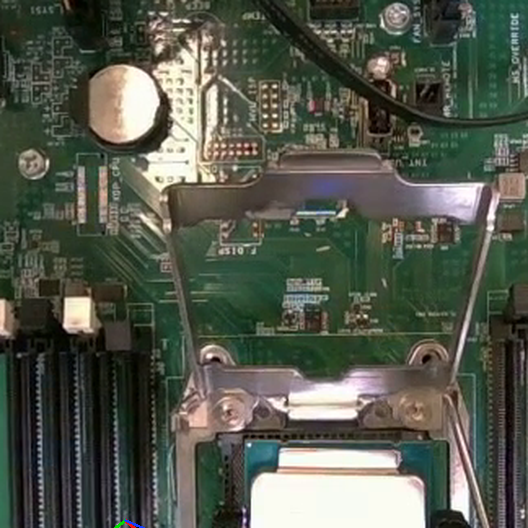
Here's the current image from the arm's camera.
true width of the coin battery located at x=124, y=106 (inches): 0.9
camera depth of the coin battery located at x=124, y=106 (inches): 6.4
